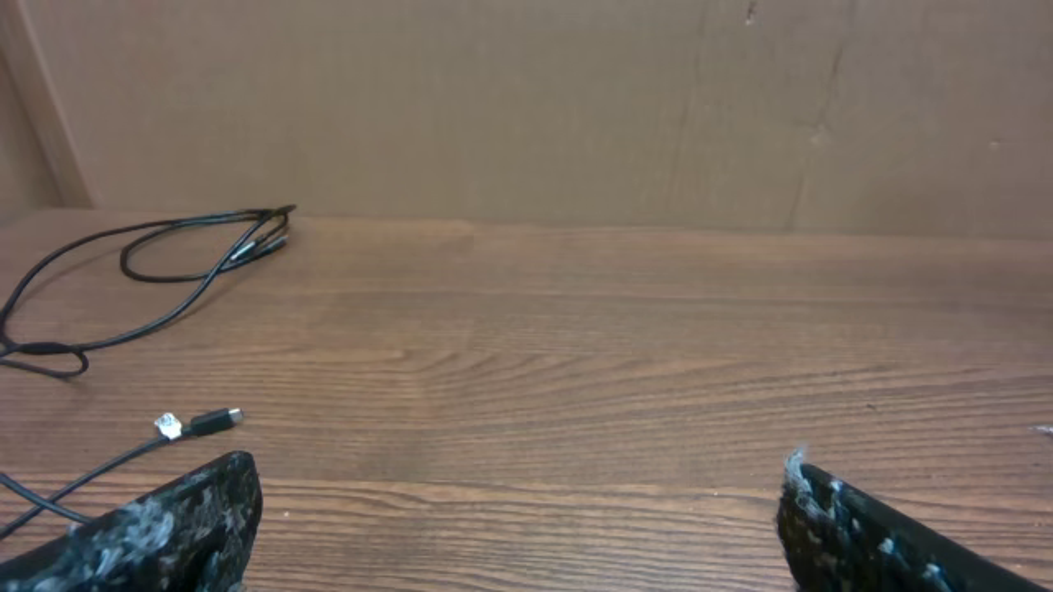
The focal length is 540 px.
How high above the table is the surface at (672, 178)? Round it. About 5 centimetres.
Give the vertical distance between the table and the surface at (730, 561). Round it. About 0 centimetres.
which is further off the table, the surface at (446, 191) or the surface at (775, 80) The surface at (775, 80).
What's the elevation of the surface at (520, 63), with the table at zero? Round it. About 17 centimetres.
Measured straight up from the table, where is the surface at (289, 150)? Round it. About 7 centimetres.
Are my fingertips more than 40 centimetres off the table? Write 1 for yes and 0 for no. 0.
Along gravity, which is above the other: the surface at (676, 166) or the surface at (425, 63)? The surface at (425, 63).
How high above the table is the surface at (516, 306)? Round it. About 0 centimetres.
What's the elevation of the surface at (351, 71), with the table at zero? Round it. About 16 centimetres.
